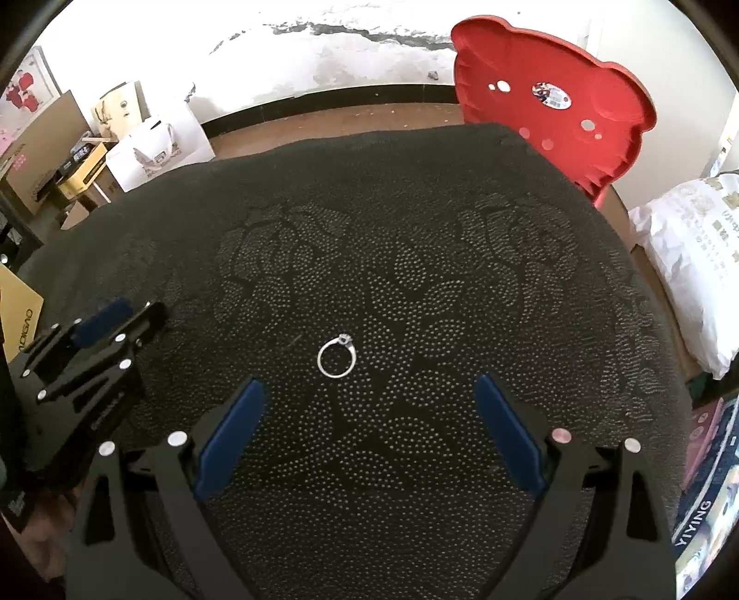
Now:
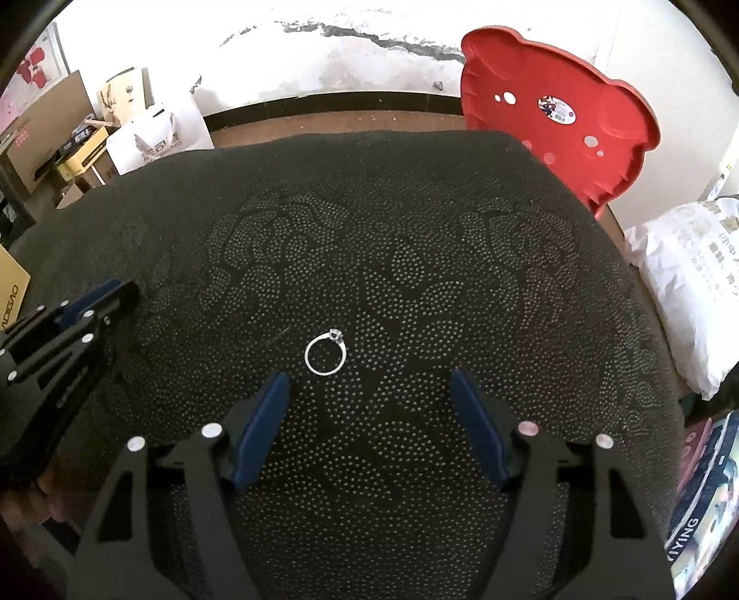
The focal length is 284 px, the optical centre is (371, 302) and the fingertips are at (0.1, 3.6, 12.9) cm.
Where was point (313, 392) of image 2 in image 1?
[327, 394]
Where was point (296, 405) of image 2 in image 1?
[311, 406]
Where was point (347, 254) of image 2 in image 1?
[351, 260]
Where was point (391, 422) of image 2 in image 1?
[400, 417]
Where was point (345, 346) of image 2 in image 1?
[354, 349]
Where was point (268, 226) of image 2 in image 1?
[274, 238]
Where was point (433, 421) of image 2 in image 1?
[440, 415]
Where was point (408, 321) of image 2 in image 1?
[412, 321]
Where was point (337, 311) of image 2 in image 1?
[345, 316]
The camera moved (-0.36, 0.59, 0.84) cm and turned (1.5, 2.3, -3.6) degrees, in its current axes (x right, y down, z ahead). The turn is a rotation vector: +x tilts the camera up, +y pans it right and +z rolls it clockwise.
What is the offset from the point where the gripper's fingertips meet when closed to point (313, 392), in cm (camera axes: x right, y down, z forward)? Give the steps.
Match in image 1: (327, 394)
Lens distortion: small
Without the rotation = (327, 394) rotated by (-1.5, -2.3, 3.6) degrees = (309, 400)
Disparity in y = 400 - 392 = 8 px, too small to triangulate
Depth ~ 12.0 cm
Right of the camera ~ -2.6 cm
Down from the camera ~ 4.0 cm
Offset = (right, down, depth) - fingertips = (-2.6, 4.0, 12.0) - (0.1, 3.6, 12.9) = (-2.7, 0.4, -0.9) cm
Would closing now pinch that exact spot? maybe
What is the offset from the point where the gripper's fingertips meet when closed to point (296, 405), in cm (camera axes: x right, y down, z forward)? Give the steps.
Match in image 1: (311, 406)
Lens distortion: small
Without the rotation = (311, 406) rotated by (-1.5, -2.3, 3.6) degrees = (292, 411)
Disparity in y = 411 - 405 = 6 px, too small to triangulate
Depth ~ 11.7 cm
Right of the camera ~ -3.3 cm
Down from the camera ~ 4.6 cm
Offset = (right, down, depth) - fingertips = (-3.3, 4.6, 11.7) - (0.1, 3.6, 12.9) = (-3.4, 1.0, -1.2) cm
Would closing now pinch that exact spot? maybe
